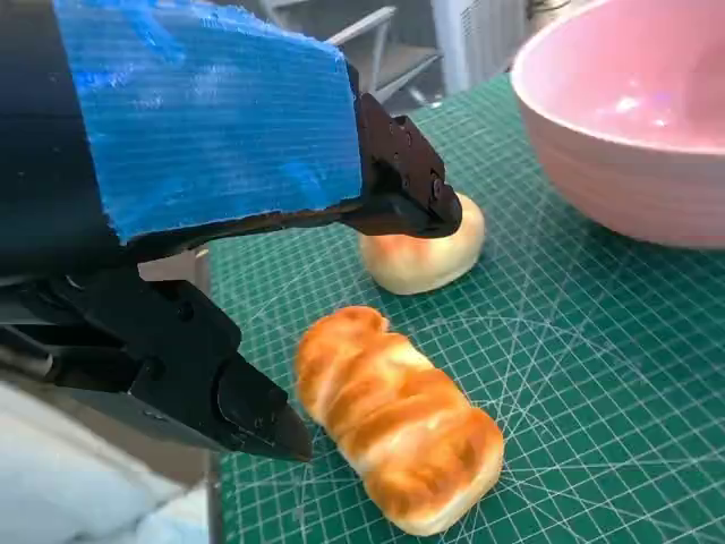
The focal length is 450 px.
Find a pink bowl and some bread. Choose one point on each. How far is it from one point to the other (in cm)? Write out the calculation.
Pink bowl: at (620, 84), depth ≈ 29.7 cm
Bread: at (424, 450), depth ≈ 17.3 cm
Difference in the image plane ≈ 24.8 cm
Depth difference = 29.7 − 17.3 = 12.4 cm
Total distance = √(difference in the image plane² + depth difference²) = √(24.8² + 12.4²) = 27.7 cm
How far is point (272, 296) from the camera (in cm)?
31.6
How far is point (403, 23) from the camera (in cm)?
126.5
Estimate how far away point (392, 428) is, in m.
0.177
